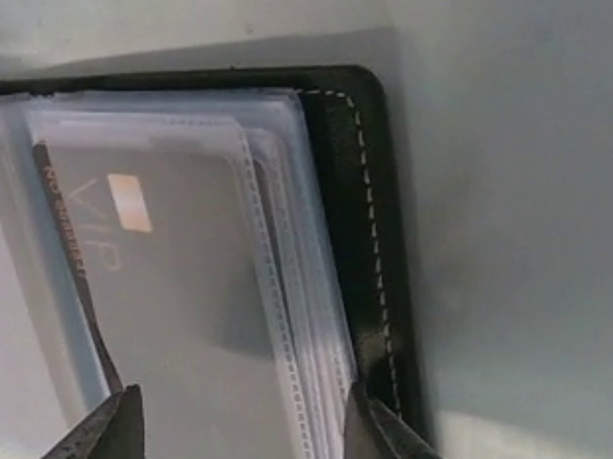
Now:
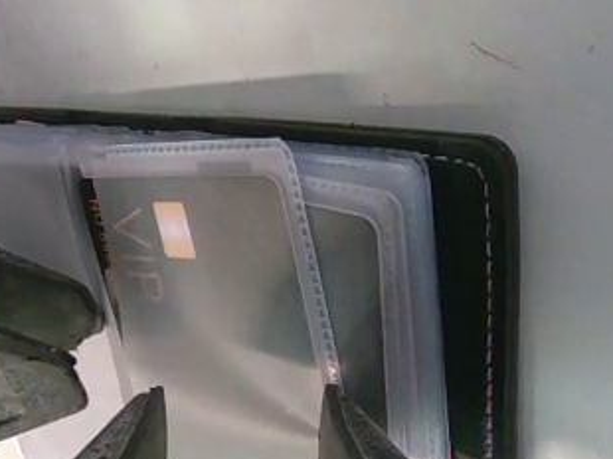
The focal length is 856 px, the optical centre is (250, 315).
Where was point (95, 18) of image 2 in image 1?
out of view
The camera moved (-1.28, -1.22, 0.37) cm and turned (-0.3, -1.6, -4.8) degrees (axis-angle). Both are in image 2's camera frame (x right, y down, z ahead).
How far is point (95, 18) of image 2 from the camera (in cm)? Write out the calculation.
In image 1: out of view, so can't triangulate
Estimated depth ≈ 16.7 cm
